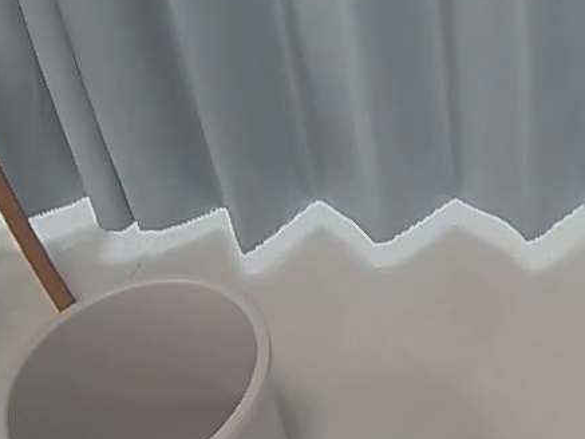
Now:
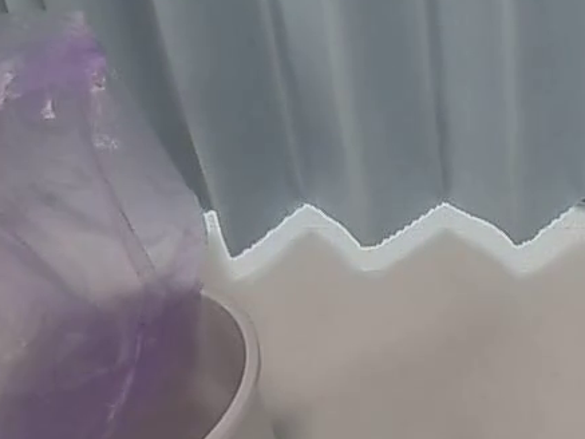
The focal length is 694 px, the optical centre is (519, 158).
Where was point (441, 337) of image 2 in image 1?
[451, 335]
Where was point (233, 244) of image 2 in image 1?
[245, 239]
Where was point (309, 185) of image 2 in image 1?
[321, 181]
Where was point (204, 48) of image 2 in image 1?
[217, 44]
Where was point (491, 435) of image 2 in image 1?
[500, 433]
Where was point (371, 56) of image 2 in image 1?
[384, 53]
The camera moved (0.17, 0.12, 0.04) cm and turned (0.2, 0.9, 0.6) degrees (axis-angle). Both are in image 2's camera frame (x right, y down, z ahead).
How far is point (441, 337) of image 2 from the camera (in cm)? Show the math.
Same point in image 1: (451, 335)
Lens distortion: small
Without the rotation = (451, 335) rotated by (-0.2, -0.9, -0.6) degrees = (442, 339)
Disparity in y = 339 - 337 = 2 px, too small to triangulate
Depth ≈ 83.2 cm
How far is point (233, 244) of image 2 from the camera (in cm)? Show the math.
Same point in image 1: (245, 239)
Lens distortion: too large to triangulate
Depth ≈ 91.7 cm
